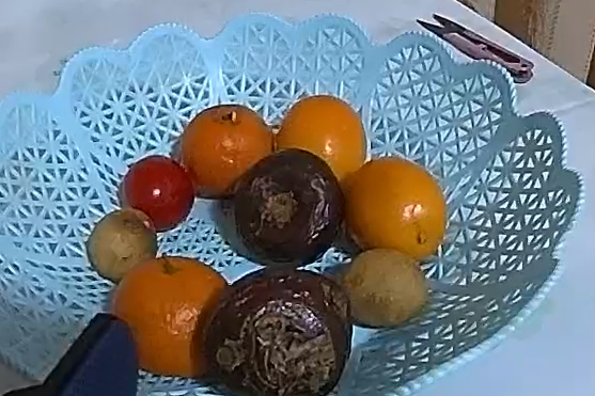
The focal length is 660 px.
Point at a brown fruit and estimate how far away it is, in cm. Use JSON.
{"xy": [285, 205], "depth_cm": 22.7}
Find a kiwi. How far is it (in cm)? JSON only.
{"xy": [387, 287], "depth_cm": 20.3}
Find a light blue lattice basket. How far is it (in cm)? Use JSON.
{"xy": [30, 191], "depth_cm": 22.0}
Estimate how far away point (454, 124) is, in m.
0.27
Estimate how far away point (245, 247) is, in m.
0.24
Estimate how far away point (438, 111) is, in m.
0.28
